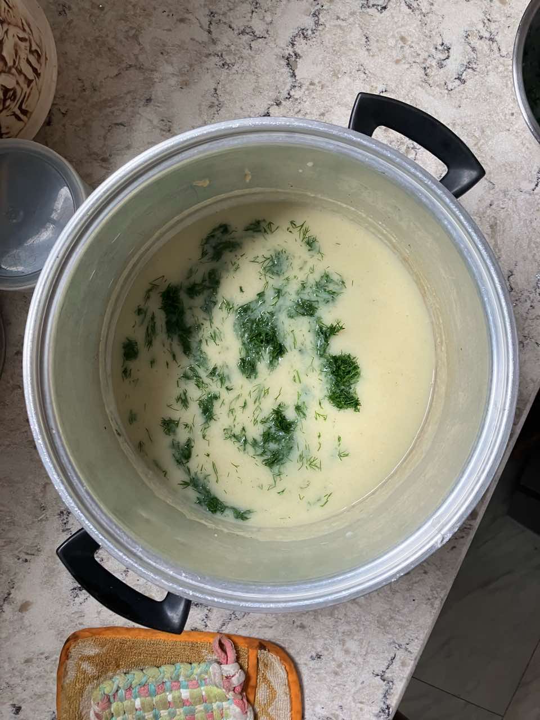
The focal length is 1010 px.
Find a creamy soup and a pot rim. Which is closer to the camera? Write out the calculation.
Creamy soup: pixel (274, 364), depth ≈ 67.3 cm
Pot rim: pixel (300, 589), depth ≈ 57.7 cm
Compare the depths: 57.7 < 67.3
Closer: pot rim
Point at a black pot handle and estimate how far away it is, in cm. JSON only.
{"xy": [419, 134], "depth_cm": 59.4}
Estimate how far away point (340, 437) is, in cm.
67.3
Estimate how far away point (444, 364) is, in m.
0.653
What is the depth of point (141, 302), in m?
0.679
